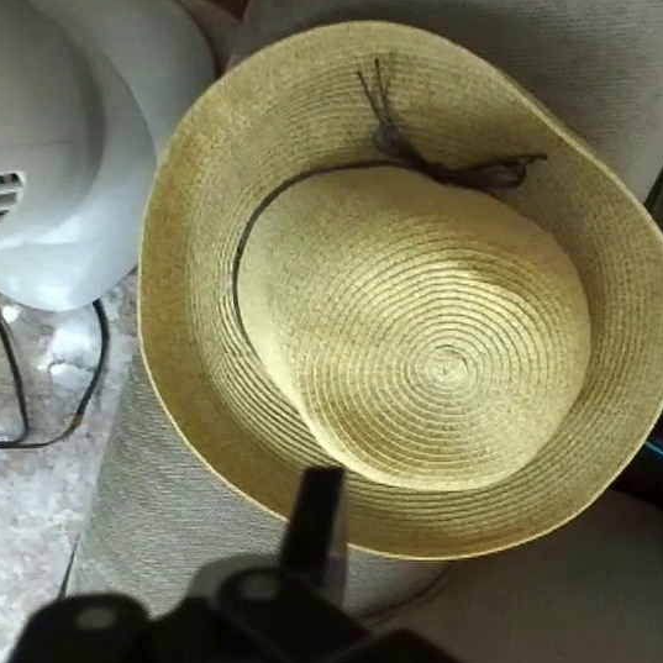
[INFO] width of the hat: 32.1cm.
[INFO] camera depth of the hat: 43.7cm.
